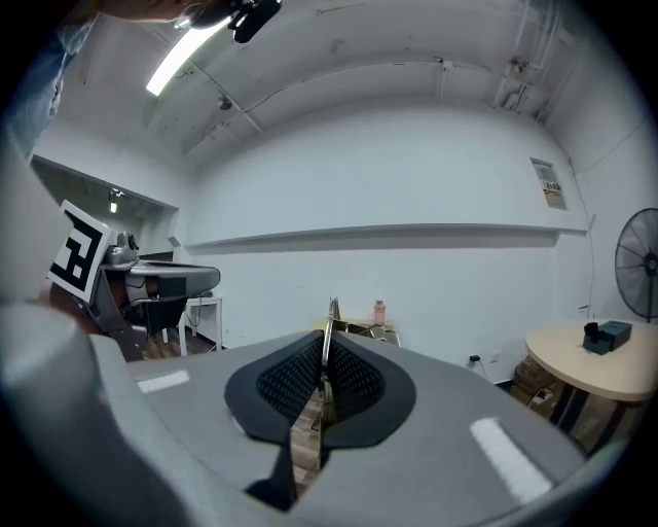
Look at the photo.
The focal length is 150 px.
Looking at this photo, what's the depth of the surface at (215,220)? 72.9 inches.
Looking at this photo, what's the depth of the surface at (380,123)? 49.5 inches.
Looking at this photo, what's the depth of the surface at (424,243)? 46.9 inches.
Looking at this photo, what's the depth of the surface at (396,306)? 47.3 inches.
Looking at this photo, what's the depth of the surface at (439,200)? 40.7 inches.
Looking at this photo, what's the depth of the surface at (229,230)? 67.3 inches.
